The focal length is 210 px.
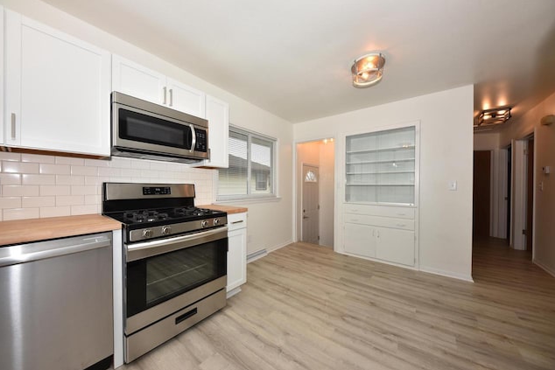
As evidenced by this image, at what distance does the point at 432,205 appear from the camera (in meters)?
2.96

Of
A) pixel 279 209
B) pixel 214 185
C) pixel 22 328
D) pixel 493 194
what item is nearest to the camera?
pixel 22 328

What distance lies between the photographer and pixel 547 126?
305 centimetres

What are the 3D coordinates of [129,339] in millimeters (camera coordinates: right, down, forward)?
(-981, 1031, 1375)

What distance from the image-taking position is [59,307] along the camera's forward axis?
45.2 inches

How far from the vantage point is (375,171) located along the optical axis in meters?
3.56

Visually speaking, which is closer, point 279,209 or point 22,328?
point 22,328

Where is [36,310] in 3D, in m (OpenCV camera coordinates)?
(-1.27, 0.66, 1.09)

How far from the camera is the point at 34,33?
4.29ft

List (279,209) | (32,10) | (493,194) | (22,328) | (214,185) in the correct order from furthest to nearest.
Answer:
(493,194) > (279,209) > (214,185) > (32,10) > (22,328)

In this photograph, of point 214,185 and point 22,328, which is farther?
point 214,185

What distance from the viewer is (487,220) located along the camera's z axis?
510 centimetres

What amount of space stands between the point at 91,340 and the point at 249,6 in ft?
8.12

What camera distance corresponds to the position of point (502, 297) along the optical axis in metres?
2.28

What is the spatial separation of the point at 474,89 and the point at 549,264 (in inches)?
107

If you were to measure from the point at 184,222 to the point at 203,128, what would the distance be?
3.46ft

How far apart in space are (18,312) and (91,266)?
315 mm

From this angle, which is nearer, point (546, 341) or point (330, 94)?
point (546, 341)

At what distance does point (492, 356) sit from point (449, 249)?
62.2 inches

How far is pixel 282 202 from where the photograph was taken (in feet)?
13.5

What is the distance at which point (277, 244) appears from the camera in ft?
13.0

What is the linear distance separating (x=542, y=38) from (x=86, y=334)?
4.12 m

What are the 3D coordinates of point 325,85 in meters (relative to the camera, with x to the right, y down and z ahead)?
(0.63, -1.31, 2.72)
